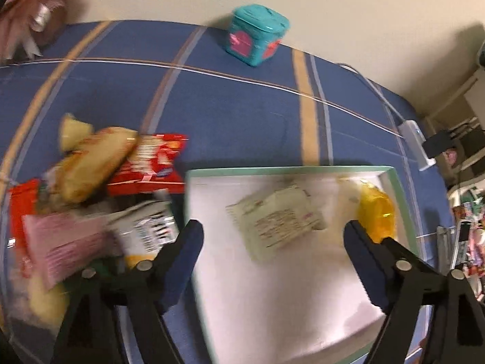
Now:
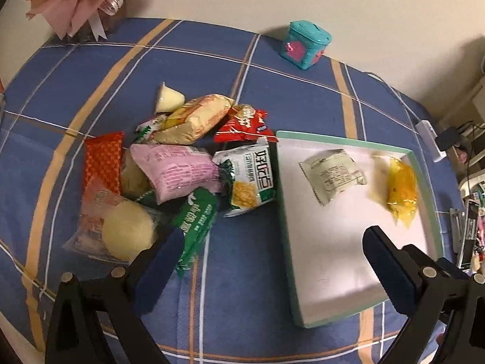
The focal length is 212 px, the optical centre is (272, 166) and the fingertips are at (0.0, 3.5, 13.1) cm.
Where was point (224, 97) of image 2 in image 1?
[123, 129]
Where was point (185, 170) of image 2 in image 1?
[68, 249]
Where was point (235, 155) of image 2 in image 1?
[123, 222]
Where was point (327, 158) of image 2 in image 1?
[266, 199]
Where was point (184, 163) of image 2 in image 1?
[66, 240]
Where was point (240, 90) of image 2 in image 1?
[160, 108]
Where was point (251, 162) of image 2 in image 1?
[145, 229]
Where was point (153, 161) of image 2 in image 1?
[34, 243]
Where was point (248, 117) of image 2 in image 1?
[146, 157]
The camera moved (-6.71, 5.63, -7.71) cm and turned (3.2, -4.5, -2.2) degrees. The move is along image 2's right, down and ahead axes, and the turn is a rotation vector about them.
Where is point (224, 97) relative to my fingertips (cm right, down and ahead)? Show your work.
Same point in image 1: (123, 129)
Lens distortion: too large to triangulate
Depth ~ 25.2 cm
Right of the camera ~ -6.0 cm
Down from the camera ~ -8.7 cm
Offset = (right, down, depth) - fingertips = (-6.0, -8.7, 25.2) - (0.0, 3.5, 13.1) = (-6.0, -12.2, 12.1) cm
Is that point where the fingertips would close? no
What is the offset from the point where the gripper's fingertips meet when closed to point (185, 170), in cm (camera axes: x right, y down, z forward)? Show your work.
Same point in image 1: (68, 249)
Lens distortion: too large to triangulate
Depth ~ 17.3 cm
Right of the camera ~ -7.5 cm
Down from the camera ~ 0.3 cm
Offset = (right, down, depth) - fingertips = (-7.5, 0.3, 17.3) - (0.0, 3.5, 13.1) = (-7.5, -3.2, 4.2) cm
Is that point where the fingertips would close? no
